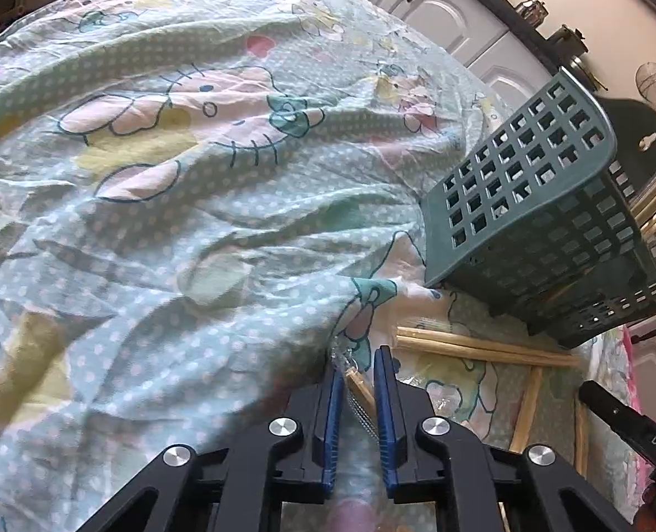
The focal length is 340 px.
Out of the spot at pixel (538, 359) and the spot at pixel (436, 340), the one further from the camera is the spot at pixel (538, 359).
The spot at pixel (358, 19) lies at roughly 13 in from the camera.
Checking the spot at pixel (409, 168) against the spot at pixel (317, 180), the one with less depth is the spot at pixel (317, 180).
